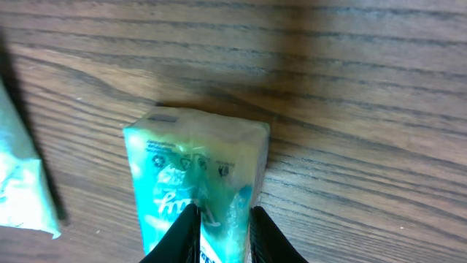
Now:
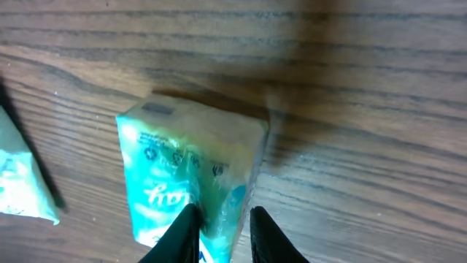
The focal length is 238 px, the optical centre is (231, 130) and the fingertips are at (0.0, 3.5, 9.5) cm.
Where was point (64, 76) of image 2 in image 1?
[92, 82]
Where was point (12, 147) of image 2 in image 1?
[21, 153]
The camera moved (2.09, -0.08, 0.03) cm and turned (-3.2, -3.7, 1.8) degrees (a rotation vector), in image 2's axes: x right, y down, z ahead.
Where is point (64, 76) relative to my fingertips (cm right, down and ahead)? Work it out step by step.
In image 1: (92, 82)
Lens distortion: small
Without the rotation = (92, 82) rotated by (3.2, 3.7, -1.8) degrees = (109, 74)
Shift in x = 109 - 64 = 45 px
Pixels from centre = 109 - 231 = -122 px
Depth = (focal length * move right - pixels from centre * move ahead) / shift = (238 * 2.09 - (-122) * 0.03) / 45 = (497.42 - (-3.66)) / 45 = 501.08 / 45 = 11.1 cm
Right of the camera = (x - centre x) * depth / focal length = (64 - 231) * 11.1 / 238 = -7.8 cm
Down from the camera = (y - centre y) * depth / focal length = (76 - 130) * 11.1 / 238 = -2.5 cm
Offset = (right, down, depth) - fingertips = (-7.8, -2.5, 11.1) - (0.0, 3.5, 9.5) = (-7.8, -6.0, 1.6) cm
Would closing now pinch that exact spot? no
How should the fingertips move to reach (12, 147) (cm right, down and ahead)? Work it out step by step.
In image 1: (21, 153)
Lens distortion: small
Without the rotation = (21, 153) rotated by (3.2, 3.7, -1.8) degrees = (48, 145)
Shift in x = 48 - 12 = 36 px
Pixels from centre = 48 - 231 = -183 px
Depth = (focal length * move right - pixels from centre * move ahead) / shift = (238 * 2.09 - (-183) * 0.03) / 36 = (497.42 - (-5.49)) / 36 = 502.91 / 36 = 14.0 cm
Right of the camera ~ -13.1 cm
Down from the camera ~ 1.0 cm
Offset = (right, down, depth) - fingertips = (-13.1, 1.0, 14.0) - (0.0, 3.5, 9.5) = (-13.1, -2.5, 4.5) cm
Would closing now pinch that exact spot? no
